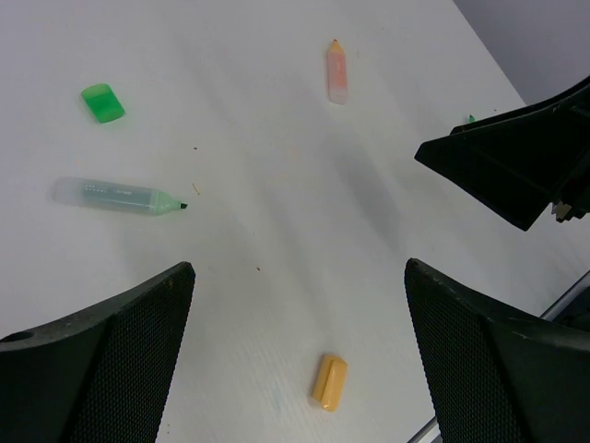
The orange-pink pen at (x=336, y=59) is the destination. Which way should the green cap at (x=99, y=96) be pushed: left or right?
Right

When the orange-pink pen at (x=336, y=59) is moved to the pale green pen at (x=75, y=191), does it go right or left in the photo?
Left

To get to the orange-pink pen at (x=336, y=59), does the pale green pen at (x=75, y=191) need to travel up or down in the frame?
Up

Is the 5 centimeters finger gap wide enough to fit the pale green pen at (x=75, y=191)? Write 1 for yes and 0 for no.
1

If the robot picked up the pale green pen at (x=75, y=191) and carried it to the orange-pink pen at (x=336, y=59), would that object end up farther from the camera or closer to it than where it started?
Farther

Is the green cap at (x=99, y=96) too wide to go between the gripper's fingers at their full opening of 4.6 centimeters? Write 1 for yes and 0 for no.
0

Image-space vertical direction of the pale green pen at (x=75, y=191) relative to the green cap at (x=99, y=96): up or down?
Down

